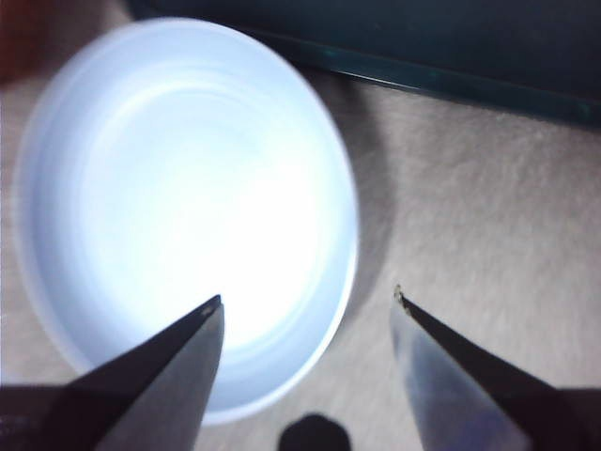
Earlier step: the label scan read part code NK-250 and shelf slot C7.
Given 0.1 m, is the surface at 570,263 nearer the camera than that? Format: JSON Answer: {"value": false}
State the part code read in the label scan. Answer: NK-250
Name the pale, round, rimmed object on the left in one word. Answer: Plate
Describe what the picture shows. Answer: A pale, round plate lies on a grey-brown surface beneath two gripper fingers, with a dark object along the top edge.
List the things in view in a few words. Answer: White plate, gripper fingers, dark straight-edged object, grey-brown surface
